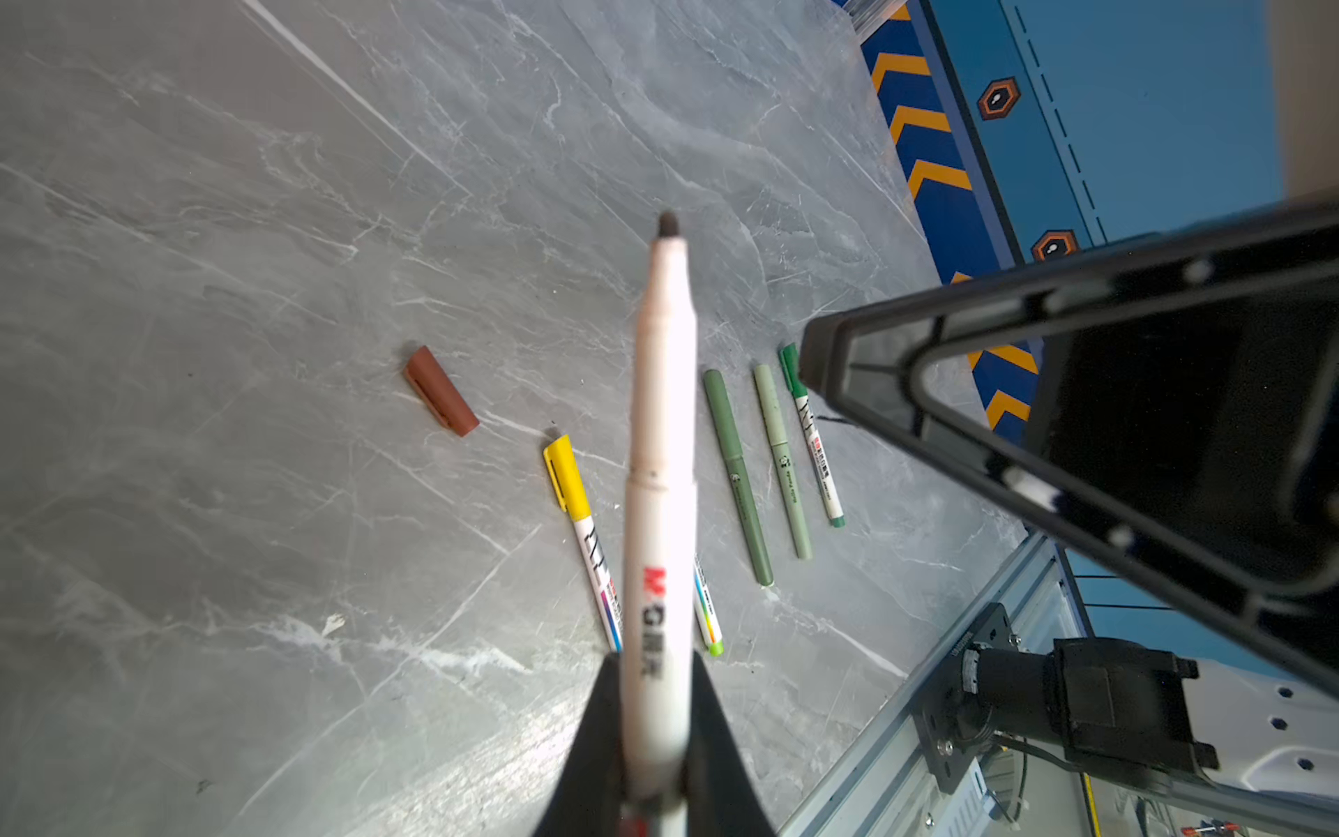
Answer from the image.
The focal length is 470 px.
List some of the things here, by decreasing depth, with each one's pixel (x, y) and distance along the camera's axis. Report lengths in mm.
1. light green pen: [774, 425], 349 mm
2. dark green pen: [727, 434], 318 mm
3. yellow marker pen: [558, 456], 243 mm
4. brown pen cap: [422, 370], 214 mm

